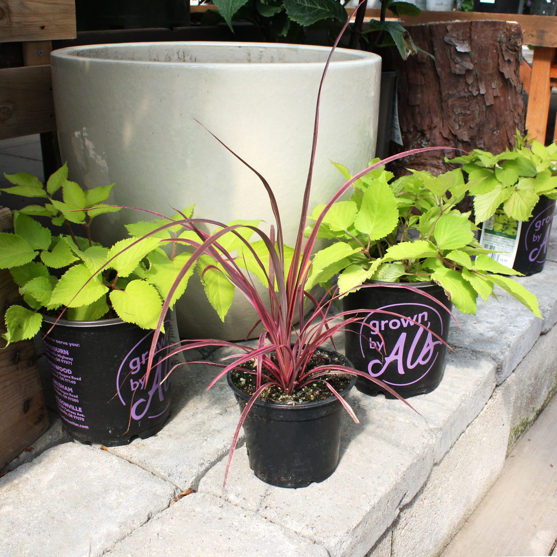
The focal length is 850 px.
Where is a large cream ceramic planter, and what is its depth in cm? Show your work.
Position in the image: (239, 109)
Edges: (58, 133), (375, 133)
Apparent size = 375 - 58 = 317 px
Real size ≈ 43.4 cm
Depth = focal length * real size / apparent size = 850 * 43.4 / 317 = 116.4 cm
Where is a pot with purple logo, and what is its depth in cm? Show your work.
Position in the image: (107, 379)
Edges: (47, 315), (151, 433)
Apparent size = sqrt((151 - 47)^2 + (433 - 315)^2) = 157 px
Real size ≈ 20.0 cm
Depth = focal length * real size / apparent size = 850 * 20.0 / 157 = 108.3 cm
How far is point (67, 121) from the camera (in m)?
1.199
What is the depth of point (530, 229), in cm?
155.5
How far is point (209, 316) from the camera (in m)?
1.301
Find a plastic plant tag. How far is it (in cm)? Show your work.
Position in the image: (501, 238)
Edges: (497, 209), (509, 268)
Apparent size = sqrt((509 - 497)^2 + (268 - 209)^2) = 60 px
Real size ≈ 11.2 cm
Depth = focal length * real size / apparent size = 850 * 11.2 / 60 = 158.7 cm
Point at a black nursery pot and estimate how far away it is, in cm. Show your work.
Position in the image: (293, 439)
Edges: (246, 444), (341, 431)
Apparent size = sqrt((341 - 246)^2 + (444 - 431)^2) = 96 px
Real size ≈ 11.5 cm
Depth = focal length * real size / apparent size = 850 * 11.5 / 96 = 101.8 cm
